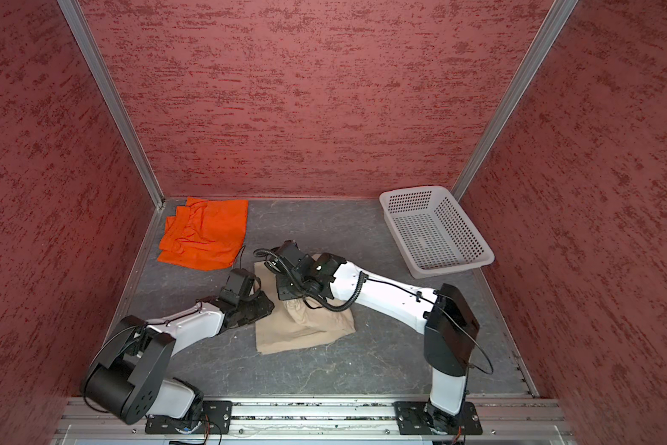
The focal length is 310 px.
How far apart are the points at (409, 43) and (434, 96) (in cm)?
19.6
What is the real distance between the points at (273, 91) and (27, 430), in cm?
101.8
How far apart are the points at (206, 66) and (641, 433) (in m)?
1.286
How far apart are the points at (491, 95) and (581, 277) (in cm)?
57.5
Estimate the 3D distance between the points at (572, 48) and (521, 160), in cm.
28.8
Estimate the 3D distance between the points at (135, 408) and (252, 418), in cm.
41.4
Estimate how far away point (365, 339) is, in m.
0.891
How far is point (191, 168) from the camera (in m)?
1.157
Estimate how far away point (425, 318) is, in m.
0.474
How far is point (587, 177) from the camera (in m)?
0.707
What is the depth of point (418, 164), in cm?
113.8
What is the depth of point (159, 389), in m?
0.475
